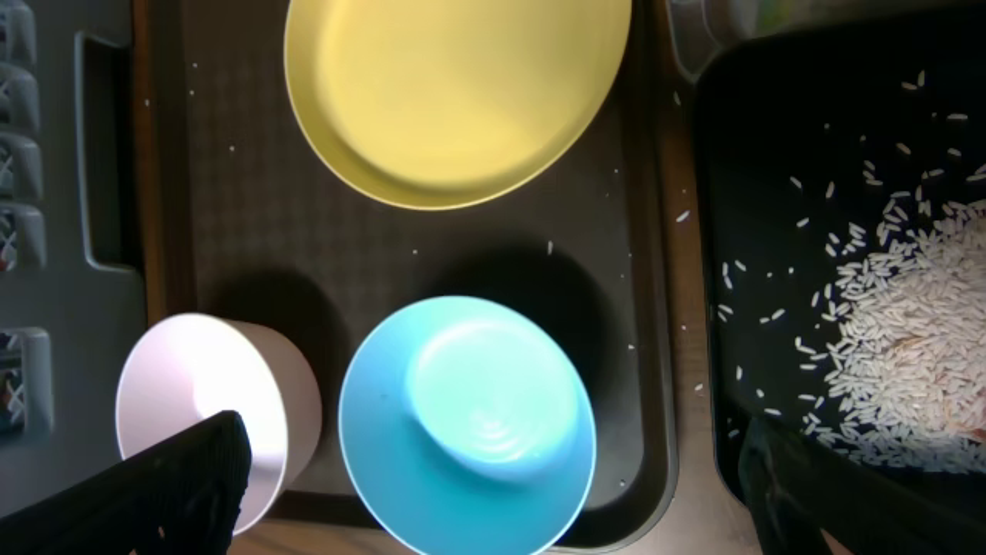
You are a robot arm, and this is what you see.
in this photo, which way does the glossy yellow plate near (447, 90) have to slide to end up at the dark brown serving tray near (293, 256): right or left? left
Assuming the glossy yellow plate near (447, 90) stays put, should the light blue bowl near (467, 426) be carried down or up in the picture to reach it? up
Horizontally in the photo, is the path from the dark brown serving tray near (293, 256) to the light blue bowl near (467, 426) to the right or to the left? right
